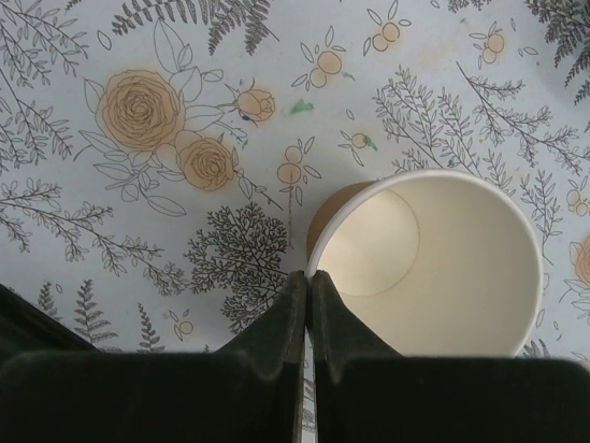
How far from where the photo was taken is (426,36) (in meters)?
0.22

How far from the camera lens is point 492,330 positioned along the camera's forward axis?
165mm

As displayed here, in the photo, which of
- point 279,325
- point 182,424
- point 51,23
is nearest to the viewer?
point 182,424

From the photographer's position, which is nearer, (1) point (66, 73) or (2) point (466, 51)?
(1) point (66, 73)

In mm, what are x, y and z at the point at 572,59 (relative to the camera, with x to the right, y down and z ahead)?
(160, -93, 235)

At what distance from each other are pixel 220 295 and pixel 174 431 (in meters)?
0.21

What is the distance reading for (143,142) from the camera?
0.22 metres

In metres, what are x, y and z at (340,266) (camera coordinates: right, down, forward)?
(0.025, 0.024, 0.229)

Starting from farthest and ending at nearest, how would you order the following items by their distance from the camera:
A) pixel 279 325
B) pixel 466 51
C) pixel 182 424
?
pixel 466 51 → pixel 279 325 → pixel 182 424

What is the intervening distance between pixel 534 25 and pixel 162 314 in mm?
260

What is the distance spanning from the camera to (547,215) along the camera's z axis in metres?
0.25

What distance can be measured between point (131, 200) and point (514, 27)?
227 mm

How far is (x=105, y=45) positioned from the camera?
0.21 m

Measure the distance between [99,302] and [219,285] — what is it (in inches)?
2.49

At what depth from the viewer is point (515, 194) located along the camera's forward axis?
245 millimetres

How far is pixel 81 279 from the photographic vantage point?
8.80 inches

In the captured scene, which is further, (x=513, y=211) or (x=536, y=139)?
(x=536, y=139)

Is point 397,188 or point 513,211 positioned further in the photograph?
point 397,188

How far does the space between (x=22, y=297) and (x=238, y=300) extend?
11.0 centimetres

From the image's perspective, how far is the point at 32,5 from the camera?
0.20 metres

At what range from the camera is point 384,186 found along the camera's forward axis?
134mm

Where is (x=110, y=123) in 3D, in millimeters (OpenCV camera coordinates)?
(-91, -48, 212)
